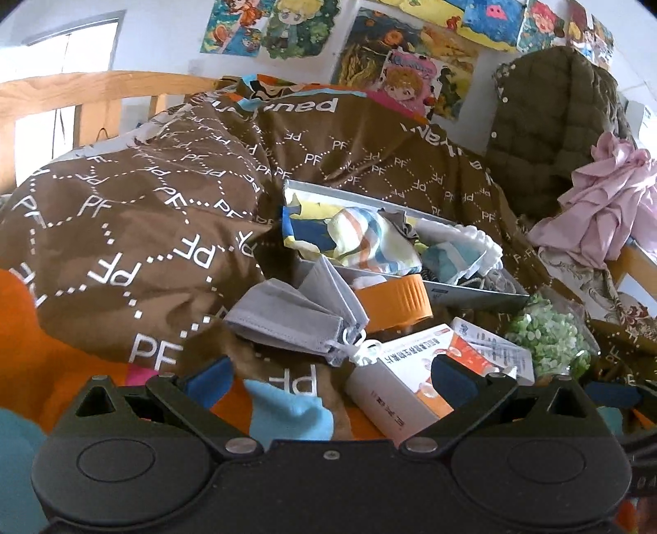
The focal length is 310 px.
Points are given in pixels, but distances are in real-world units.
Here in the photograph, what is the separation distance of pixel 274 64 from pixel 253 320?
3.791 ft

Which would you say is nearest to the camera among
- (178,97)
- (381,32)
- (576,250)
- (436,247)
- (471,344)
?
(471,344)

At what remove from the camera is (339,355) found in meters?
0.187

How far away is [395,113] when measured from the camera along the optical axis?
28.36 inches

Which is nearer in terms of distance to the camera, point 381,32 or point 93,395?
point 93,395

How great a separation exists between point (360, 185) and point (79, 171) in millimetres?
487

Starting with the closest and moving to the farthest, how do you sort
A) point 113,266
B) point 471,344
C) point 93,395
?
1. point 93,395
2. point 113,266
3. point 471,344

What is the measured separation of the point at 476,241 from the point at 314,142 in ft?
1.330

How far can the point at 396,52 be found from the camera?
0.916 meters

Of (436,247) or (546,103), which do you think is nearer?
(436,247)

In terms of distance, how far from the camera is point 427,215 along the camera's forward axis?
56.4cm

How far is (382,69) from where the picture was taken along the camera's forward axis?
0.955 metres

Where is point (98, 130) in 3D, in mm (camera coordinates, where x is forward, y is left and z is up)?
(364, 404, 265)

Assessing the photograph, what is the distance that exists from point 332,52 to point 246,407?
1.217 m

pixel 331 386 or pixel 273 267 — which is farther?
pixel 273 267

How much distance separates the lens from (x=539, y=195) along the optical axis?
0.725 meters

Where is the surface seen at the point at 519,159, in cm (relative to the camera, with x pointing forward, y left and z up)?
(77.2, -58.2, 38.6)

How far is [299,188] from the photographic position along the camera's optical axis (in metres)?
0.488

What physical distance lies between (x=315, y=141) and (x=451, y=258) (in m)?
0.399

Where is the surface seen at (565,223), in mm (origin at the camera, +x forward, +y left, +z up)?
(556, -542, 140)

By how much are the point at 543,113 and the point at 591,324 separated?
0.712 m

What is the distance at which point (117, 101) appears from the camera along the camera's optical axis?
1.243 feet

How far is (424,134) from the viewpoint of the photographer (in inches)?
28.27
